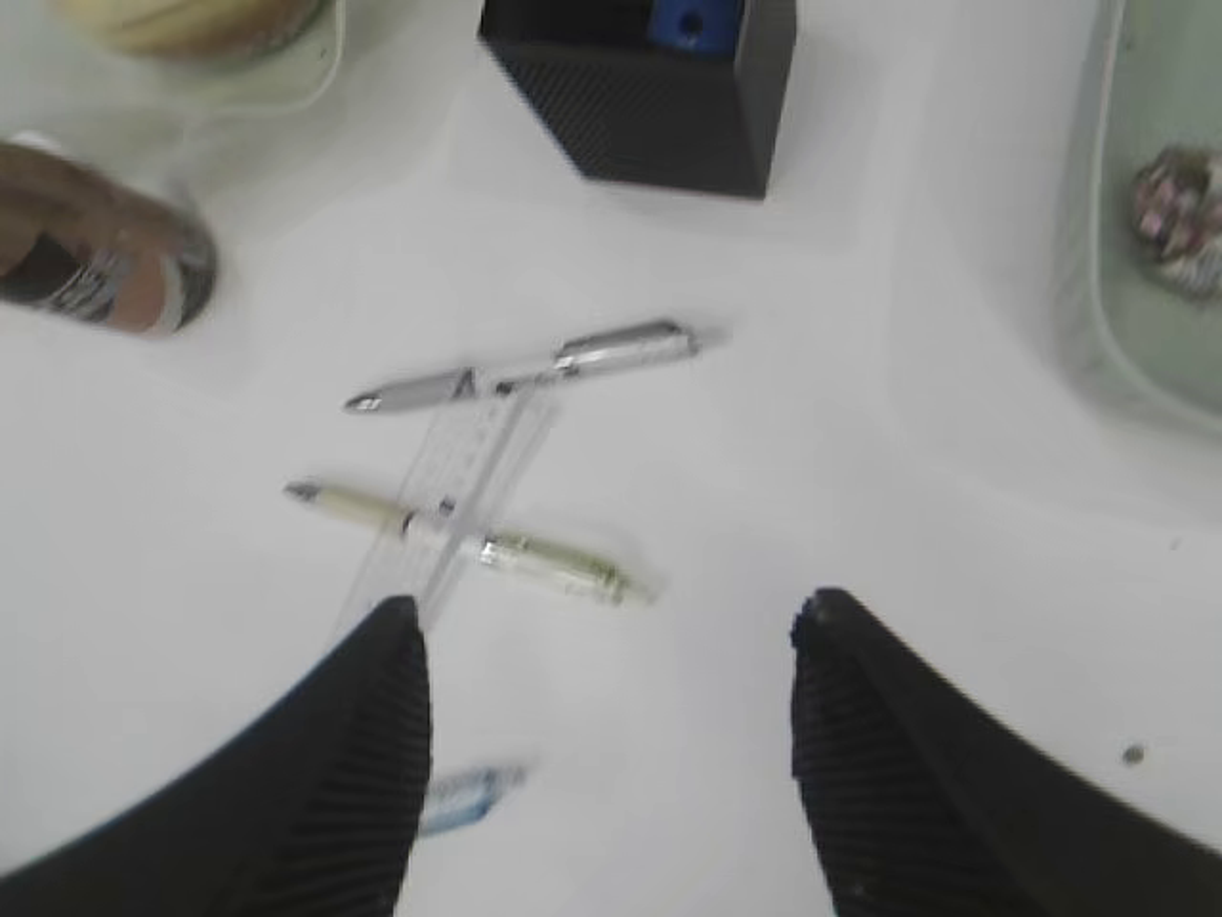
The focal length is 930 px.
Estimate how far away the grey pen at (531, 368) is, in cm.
36.5
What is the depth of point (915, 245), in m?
0.33
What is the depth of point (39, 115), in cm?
38.9
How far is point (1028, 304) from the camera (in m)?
0.32
